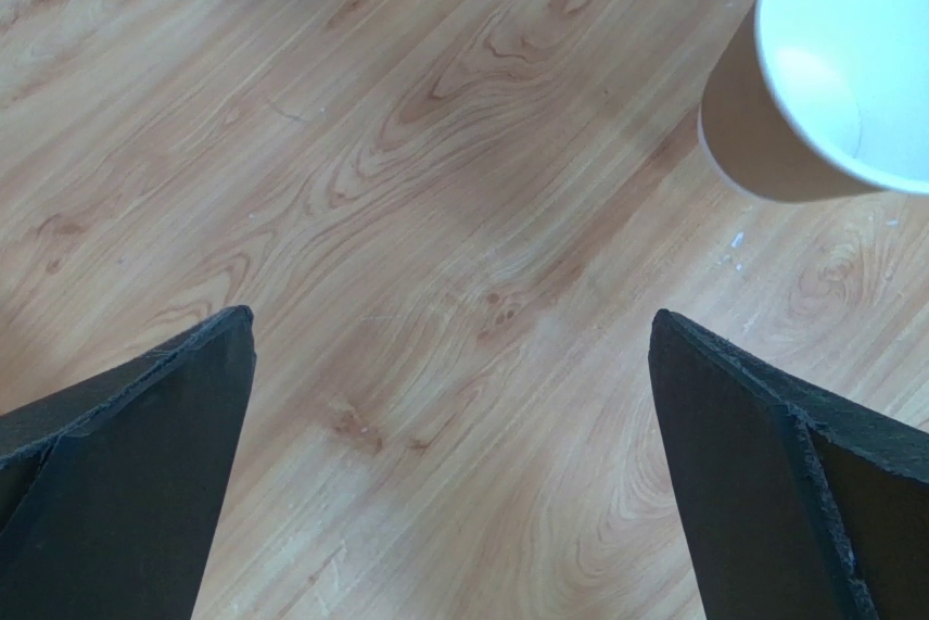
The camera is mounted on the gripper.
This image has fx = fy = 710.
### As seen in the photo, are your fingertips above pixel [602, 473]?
Yes

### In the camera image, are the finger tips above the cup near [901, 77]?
No

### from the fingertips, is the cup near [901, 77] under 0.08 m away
No

